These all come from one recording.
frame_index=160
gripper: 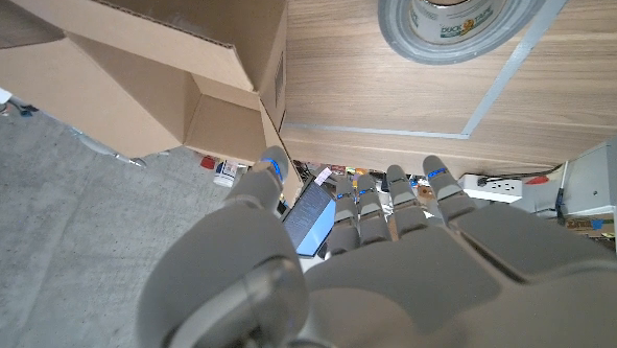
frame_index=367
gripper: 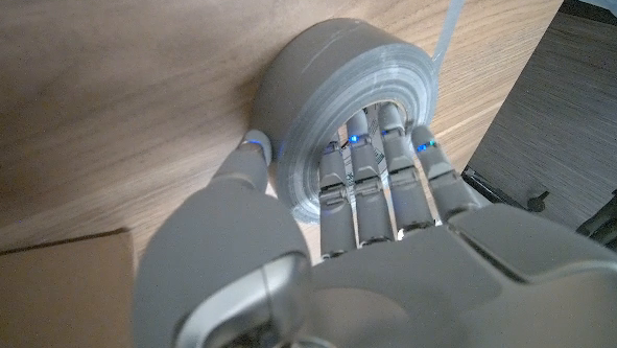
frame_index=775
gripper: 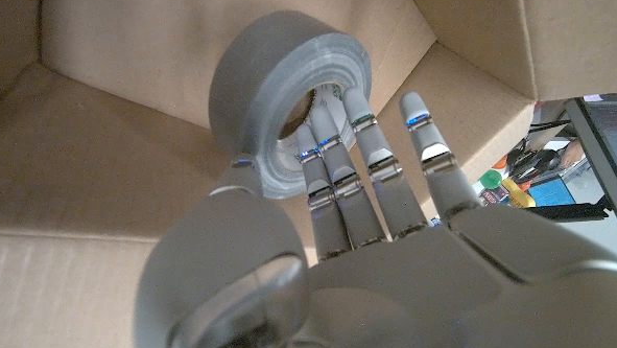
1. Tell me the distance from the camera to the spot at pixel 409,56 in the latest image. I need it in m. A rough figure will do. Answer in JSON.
{"estimate_m": 0.26}
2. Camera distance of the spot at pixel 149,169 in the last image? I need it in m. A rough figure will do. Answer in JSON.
{"estimate_m": 0.17}
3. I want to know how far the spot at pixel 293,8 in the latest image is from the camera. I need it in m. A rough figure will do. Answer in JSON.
{"estimate_m": 0.20}
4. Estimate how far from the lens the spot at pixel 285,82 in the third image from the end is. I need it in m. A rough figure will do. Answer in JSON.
{"estimate_m": 0.45}
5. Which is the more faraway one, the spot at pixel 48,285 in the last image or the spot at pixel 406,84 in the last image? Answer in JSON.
{"estimate": "spot at pixel 406,84 in the last image"}
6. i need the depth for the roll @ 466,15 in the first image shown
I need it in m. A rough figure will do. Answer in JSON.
{"estimate_m": 0.24}
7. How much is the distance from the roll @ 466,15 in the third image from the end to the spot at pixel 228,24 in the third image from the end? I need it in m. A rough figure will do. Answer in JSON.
{"estimate_m": 0.26}
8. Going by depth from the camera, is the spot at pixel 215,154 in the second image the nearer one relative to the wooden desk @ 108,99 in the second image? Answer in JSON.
{"estimate": false}
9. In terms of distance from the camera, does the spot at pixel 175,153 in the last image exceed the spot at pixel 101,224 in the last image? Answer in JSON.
{"estimate": true}
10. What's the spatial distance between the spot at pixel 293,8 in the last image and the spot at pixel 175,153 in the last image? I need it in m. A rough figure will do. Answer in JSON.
{"estimate_m": 0.15}
